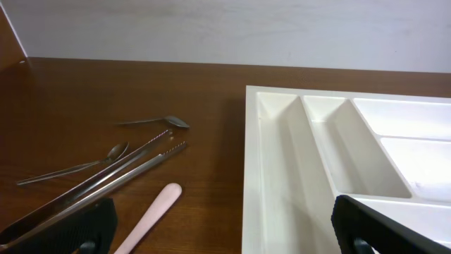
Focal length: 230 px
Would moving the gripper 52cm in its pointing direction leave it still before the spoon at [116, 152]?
no
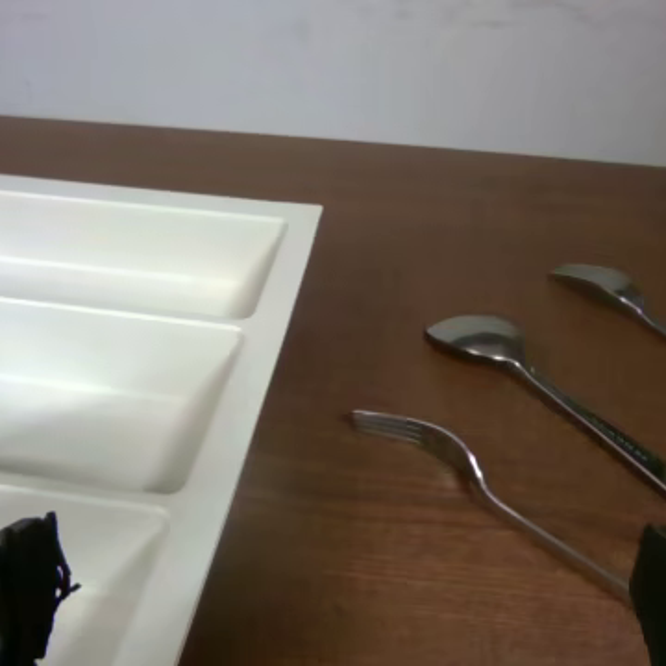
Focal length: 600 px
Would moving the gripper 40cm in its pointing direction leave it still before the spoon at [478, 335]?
no
